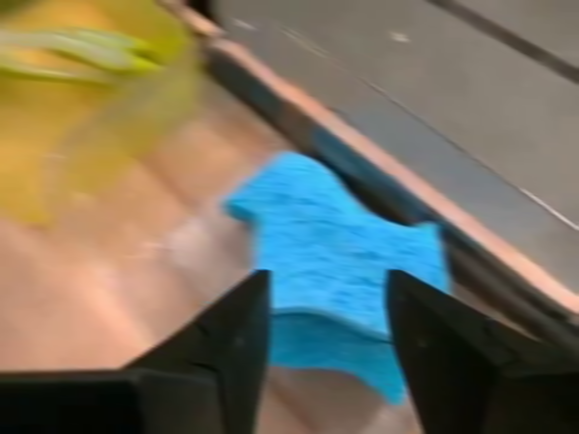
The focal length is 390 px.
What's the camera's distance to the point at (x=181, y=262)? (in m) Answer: 0.269 meters
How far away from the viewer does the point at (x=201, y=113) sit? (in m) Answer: 0.319 meters
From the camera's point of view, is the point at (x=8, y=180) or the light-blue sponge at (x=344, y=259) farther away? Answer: the point at (x=8, y=180)
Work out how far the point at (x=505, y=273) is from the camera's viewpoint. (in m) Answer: 0.238 meters
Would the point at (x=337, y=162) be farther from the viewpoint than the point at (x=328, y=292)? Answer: yep
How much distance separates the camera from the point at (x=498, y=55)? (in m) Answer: 1.408 meters
